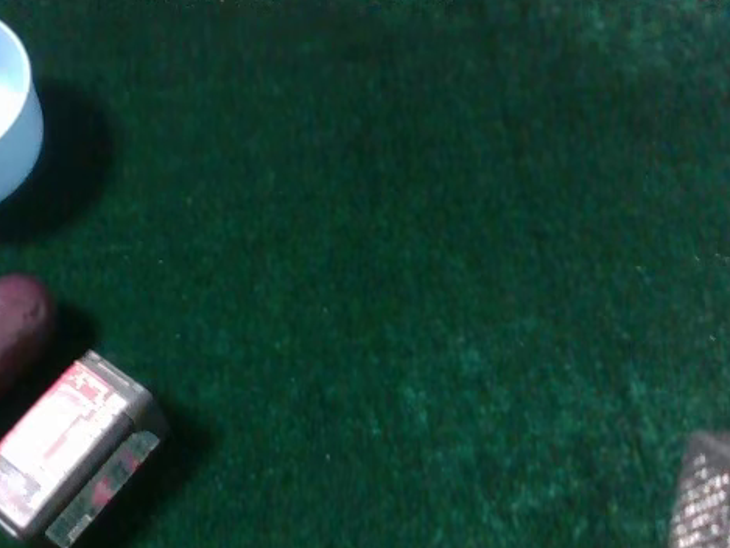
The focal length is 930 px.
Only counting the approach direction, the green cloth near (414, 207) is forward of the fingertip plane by 0.373 m.
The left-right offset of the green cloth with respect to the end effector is 0.069 m right.
